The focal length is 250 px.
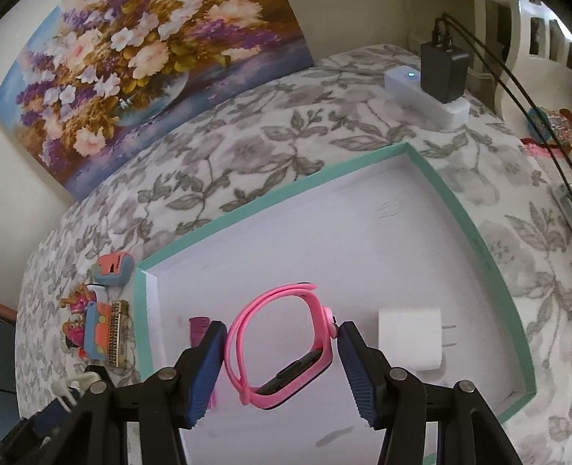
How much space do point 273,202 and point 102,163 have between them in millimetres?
433

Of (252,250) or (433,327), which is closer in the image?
(433,327)

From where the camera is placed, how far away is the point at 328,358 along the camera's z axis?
4.17 inches

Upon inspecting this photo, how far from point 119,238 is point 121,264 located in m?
0.076

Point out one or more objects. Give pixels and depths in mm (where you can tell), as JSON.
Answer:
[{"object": "flower painting", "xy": [147, 67]}, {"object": "pink smartwatch", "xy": [315, 323], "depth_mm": 119}, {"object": "white charger plug", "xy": [411, 345], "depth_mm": 121}, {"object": "purple tube", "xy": [197, 327], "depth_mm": 186}, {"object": "tray", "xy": [471, 227], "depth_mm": 144}]

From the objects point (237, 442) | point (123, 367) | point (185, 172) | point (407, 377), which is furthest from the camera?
point (185, 172)

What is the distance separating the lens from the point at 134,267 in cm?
26.4

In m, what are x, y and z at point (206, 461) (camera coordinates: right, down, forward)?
(-0.069, 0.196, 0.134)

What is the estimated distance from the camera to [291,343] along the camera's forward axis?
169 millimetres

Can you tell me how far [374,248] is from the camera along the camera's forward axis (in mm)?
185

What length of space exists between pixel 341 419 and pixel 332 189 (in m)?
0.187

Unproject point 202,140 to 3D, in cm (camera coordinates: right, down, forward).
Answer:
(-12.2, -14.0, 33.6)

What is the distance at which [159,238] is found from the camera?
26.9 cm

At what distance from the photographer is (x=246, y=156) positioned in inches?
11.17

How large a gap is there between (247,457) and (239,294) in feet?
0.465

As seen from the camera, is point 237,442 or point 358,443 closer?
point 358,443

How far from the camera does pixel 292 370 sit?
10.0 cm

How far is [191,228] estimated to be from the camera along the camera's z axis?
258 mm
